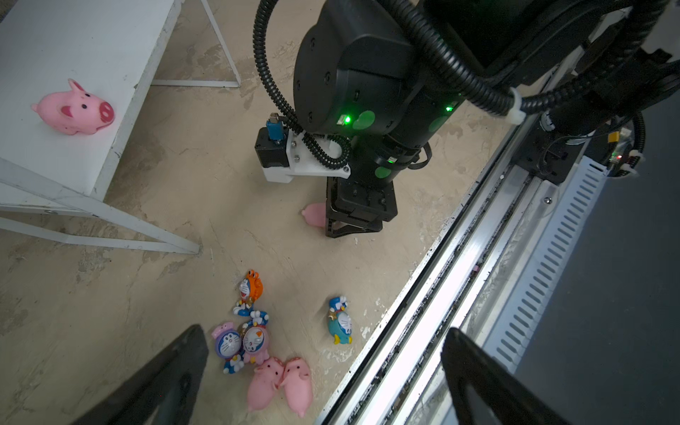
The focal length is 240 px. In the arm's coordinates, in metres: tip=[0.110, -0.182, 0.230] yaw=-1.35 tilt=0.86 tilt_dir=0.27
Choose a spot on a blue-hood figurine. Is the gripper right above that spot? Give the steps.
Blue-hood figurine: pixel (340, 321)
Going straight down, the gripper lands at: (334, 322)
Error right in the image ≈ 0.006 m
Error up in the image ≈ 0.001 m
Image right, in the arm's axes = (cos(yaw), sin(yaw)) = (cos(-1.35), sin(-1.35)) = (0.219, -0.976)
Image up, in the arm's axes = (-sin(yaw), cos(yaw)) = (0.976, 0.219)
Move = error right × image right + error up × image up = 0.006 × (0.219, -0.976) + 0.001 × (0.976, 0.219) = (0.002, -0.006) m
Target = tip + move = (0.110, -0.182) + (0.002, -0.006) = (0.112, -0.188) m
Length of the move = √(0.002² + (-0.006)²) = 0.006 m
Lined up (within 0.02 m)? 0.006 < 0.02, so yes
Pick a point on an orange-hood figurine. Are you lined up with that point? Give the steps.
Orange-hood figurine: pixel (250, 290)
Going straight down, the gripper lands at: (334, 322)
Error right in the image ≈ -0.102 m
Error up in the image ≈ 0.034 m
Image right, in the arm's axes = (cos(yaw), sin(yaw)) = (cos(-1.35), sin(-1.35)) = (0.219, -0.976)
Image up, in the arm's axes = (-sin(yaw), cos(yaw)) = (0.976, 0.219)
Move = error right × image right + error up × image up = -0.102 × (0.219, -0.976) + 0.034 × (0.976, 0.219) = (0.011, 0.107) m
Target = tip + move = (0.110, -0.182) + (0.011, 0.107) = (0.121, -0.075) m
Length of the move = √(0.011² + 0.107²) = 0.108 m
Lined up (within 0.02 m)? 0.108 ≥ 0.02, so no
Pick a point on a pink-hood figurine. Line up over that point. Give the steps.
Pink-hood figurine: pixel (253, 340)
Going straight down, the gripper lands at: (334, 322)
Error right in the image ≈ -0.093 m
Error up in the image ≈ -0.017 m
Image right, in the arm's axes = (cos(yaw), sin(yaw)) = (cos(-1.35), sin(-1.35)) = (0.219, -0.976)
Image up, in the arm's axes = (-sin(yaw), cos(yaw)) = (0.976, 0.219)
Move = error right × image right + error up × image up = -0.093 × (0.219, -0.976) + (-0.017) × (0.976, 0.219) = (-0.037, 0.087) m
Target = tip + move = (0.110, -0.182) + (-0.037, 0.087) = (0.073, -0.095) m
Length of the move = √((-0.037)² + 0.087²) = 0.095 m
Already lined up (within 0.02 m)? 0.095 ≥ 0.02, so no
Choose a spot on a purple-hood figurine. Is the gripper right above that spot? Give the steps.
Purple-hood figurine: pixel (227, 342)
Going straight down, the gripper lands at: (334, 322)
Error right in the image ≈ -0.123 m
Error up in the image ≈ -0.019 m
Image right, in the arm's axes = (cos(yaw), sin(yaw)) = (cos(-1.35), sin(-1.35)) = (0.219, -0.976)
Image up, in the arm's axes = (-sin(yaw), cos(yaw)) = (0.976, 0.219)
Move = error right × image right + error up × image up = -0.123 × (0.219, -0.976) + (-0.019) × (0.976, 0.219) = (-0.045, 0.116) m
Target = tip + move = (0.110, -0.182) + (-0.045, 0.116) = (0.065, -0.066) m
Length of the move = √((-0.045)² + 0.116²) = 0.124 m
Lined up (within 0.02 m)? 0.124 ≥ 0.02, so no
